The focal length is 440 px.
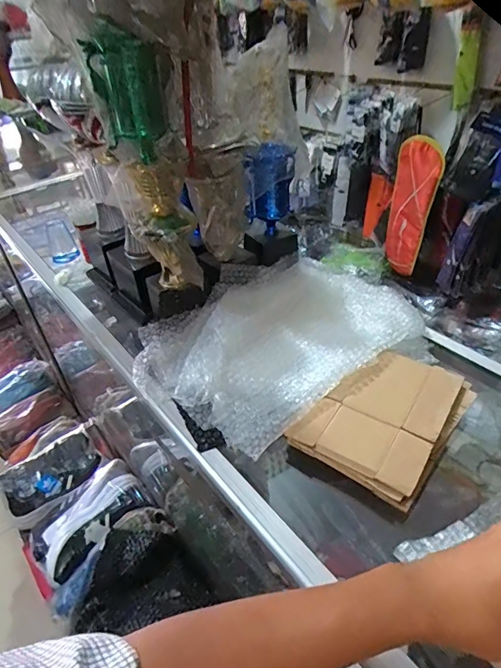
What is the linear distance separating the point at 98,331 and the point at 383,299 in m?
0.51

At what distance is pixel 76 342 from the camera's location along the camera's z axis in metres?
2.07

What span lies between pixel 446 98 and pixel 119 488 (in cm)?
203.5

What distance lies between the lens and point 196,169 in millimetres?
639

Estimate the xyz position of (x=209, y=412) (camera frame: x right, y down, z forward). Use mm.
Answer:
(-57, 109, 608)

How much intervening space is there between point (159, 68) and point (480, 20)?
178.4 cm

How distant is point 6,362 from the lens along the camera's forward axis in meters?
2.31

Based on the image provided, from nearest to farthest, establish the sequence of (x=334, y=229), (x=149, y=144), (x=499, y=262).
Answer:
(x=149, y=144), (x=499, y=262), (x=334, y=229)

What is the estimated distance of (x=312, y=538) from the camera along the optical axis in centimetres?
63.3

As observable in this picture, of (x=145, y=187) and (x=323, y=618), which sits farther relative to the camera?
(x=145, y=187)

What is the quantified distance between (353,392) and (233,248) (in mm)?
317

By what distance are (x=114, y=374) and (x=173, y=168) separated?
1427 millimetres

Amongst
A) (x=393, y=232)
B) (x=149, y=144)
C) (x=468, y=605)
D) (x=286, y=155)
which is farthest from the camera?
(x=393, y=232)

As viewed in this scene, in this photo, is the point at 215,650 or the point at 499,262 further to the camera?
the point at 499,262

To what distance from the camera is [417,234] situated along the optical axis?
6.666ft

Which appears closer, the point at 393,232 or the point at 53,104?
the point at 53,104

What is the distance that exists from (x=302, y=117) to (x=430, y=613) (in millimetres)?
2783

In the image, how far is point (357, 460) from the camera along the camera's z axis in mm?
508

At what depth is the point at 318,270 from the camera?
830 mm

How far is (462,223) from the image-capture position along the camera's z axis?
182.0 centimetres

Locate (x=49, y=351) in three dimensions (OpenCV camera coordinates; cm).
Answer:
(-96.8, 8.6, 210.6)

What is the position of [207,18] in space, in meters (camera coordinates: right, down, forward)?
(-0.055, -0.408, 0.566)

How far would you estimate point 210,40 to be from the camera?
57.7cm
